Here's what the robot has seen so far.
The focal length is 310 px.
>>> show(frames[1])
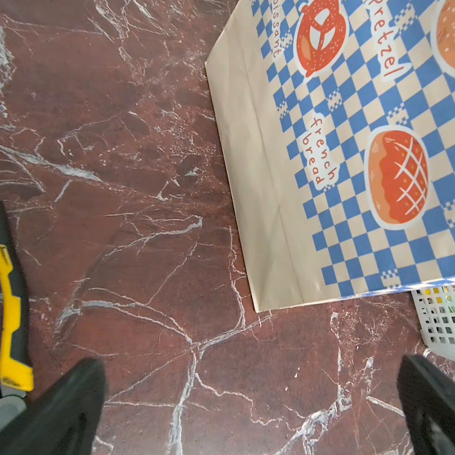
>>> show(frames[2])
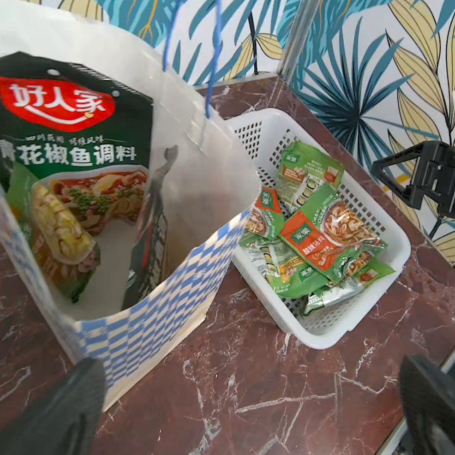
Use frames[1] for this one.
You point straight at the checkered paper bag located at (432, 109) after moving 9.4 centimeters right and 5.2 centimeters up.
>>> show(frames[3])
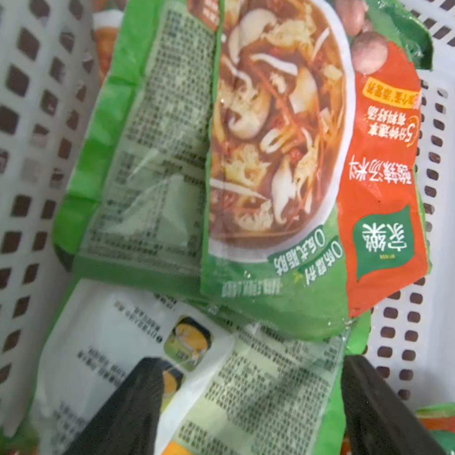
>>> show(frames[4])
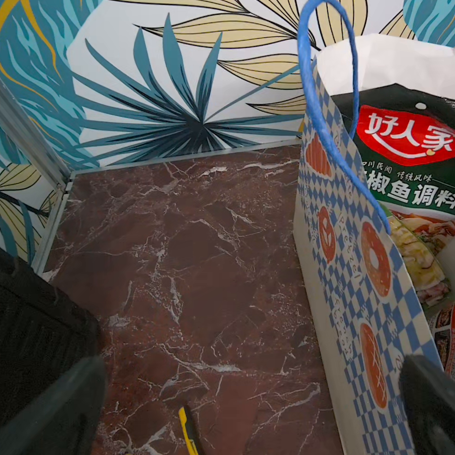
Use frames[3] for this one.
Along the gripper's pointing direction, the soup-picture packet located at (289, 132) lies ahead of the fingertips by 5.8 centimeters.
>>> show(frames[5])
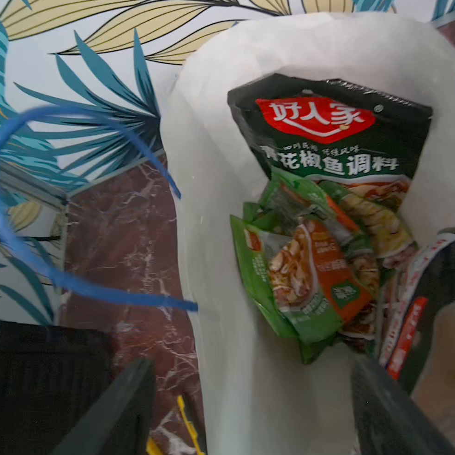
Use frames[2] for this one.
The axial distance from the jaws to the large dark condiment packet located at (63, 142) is 28.0 centimeters.
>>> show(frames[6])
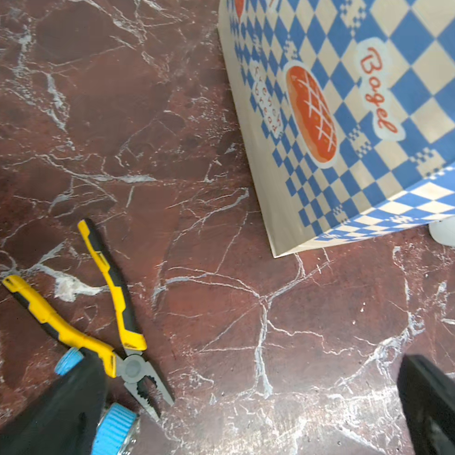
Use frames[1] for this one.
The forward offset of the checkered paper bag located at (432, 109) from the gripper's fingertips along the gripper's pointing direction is 9.9 centimeters.
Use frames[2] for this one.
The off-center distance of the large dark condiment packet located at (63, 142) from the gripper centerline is 21.5 centimeters left.
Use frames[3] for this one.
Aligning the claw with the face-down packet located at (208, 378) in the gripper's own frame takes 1.7 centimeters left and 2.9 centimeters down.
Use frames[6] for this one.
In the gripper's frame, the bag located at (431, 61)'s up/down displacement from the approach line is 7.9 centimeters up.
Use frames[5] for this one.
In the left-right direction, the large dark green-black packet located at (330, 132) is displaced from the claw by 7.4 centimeters right.
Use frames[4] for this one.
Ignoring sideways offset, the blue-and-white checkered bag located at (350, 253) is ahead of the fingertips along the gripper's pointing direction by 11.7 centimeters.
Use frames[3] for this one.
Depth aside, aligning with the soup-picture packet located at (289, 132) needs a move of 1.5 centimeters right and 5.3 centimeters up.
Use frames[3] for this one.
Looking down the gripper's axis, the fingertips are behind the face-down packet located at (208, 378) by 1.6 centimeters.
